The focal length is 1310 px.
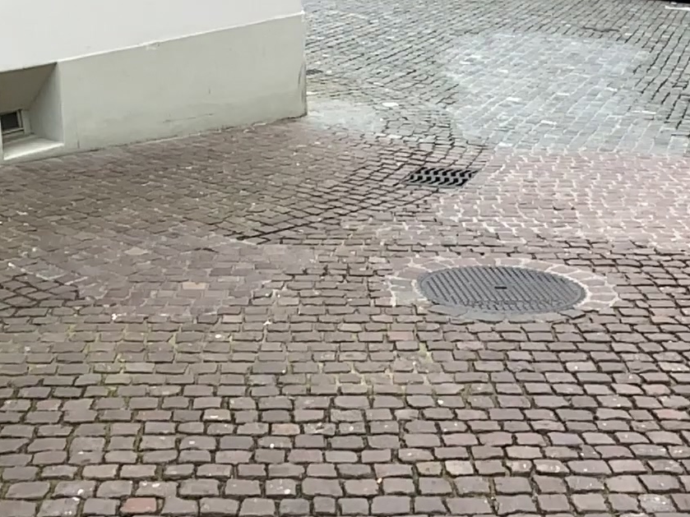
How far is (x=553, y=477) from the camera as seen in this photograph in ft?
12.1

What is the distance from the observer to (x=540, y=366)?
4591 mm

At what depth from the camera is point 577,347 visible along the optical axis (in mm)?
4784

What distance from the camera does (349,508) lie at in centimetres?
350

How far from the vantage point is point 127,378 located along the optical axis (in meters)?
4.43

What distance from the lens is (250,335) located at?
489 centimetres

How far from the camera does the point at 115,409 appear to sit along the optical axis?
4.16 m
